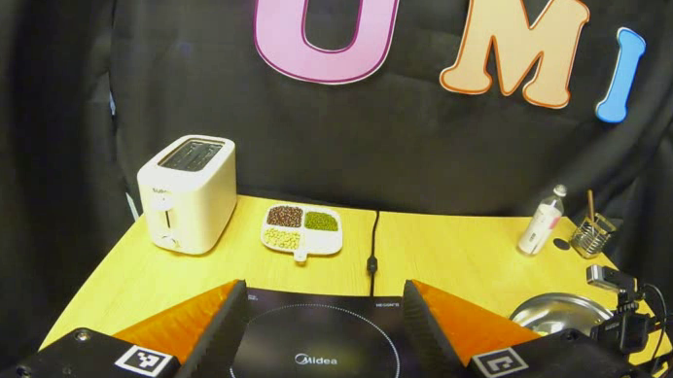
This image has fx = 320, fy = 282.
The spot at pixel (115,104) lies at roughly 23 inches from the camera.
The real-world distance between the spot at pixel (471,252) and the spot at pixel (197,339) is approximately 25 inches.
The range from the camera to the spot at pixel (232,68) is 22 inches.
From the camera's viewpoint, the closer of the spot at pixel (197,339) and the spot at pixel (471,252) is the spot at pixel (197,339).
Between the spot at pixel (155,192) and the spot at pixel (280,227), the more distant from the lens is the spot at pixel (280,227).
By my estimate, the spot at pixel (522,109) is 22 inches from the camera.
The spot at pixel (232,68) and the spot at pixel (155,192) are 13 inches apart.
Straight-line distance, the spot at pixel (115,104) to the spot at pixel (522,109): 37 inches.
